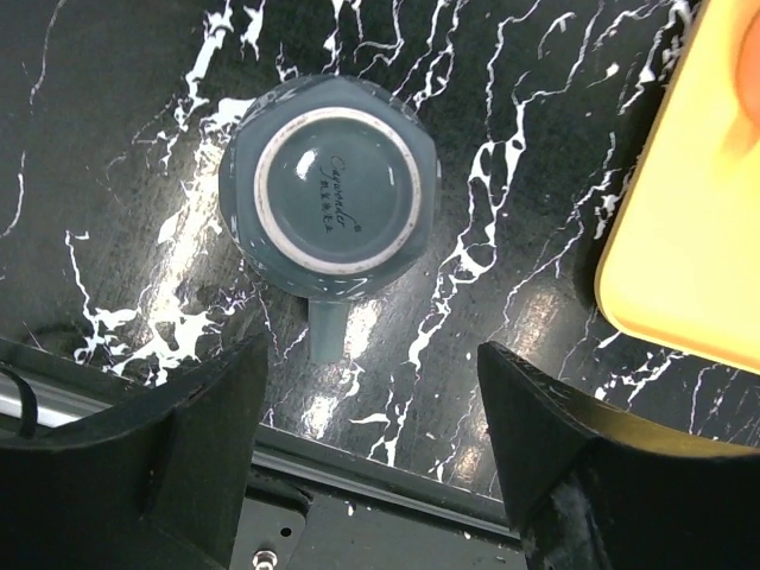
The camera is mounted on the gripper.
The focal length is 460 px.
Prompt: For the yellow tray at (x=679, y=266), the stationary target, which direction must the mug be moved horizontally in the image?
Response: Right.

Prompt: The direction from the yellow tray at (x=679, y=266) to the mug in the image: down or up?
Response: Up.

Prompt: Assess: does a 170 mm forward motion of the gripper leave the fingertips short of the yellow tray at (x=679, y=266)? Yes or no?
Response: No.

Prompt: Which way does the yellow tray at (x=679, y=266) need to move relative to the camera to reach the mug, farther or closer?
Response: Closer.

